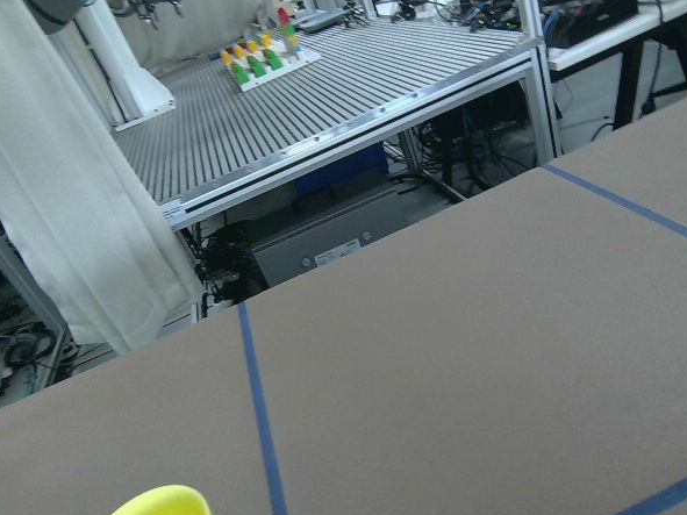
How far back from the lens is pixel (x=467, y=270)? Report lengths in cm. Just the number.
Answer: 53.5
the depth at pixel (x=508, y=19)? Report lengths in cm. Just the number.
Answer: 146.1
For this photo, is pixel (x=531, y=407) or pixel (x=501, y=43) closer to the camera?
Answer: pixel (x=531, y=407)
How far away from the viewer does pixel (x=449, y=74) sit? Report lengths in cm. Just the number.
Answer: 122.8
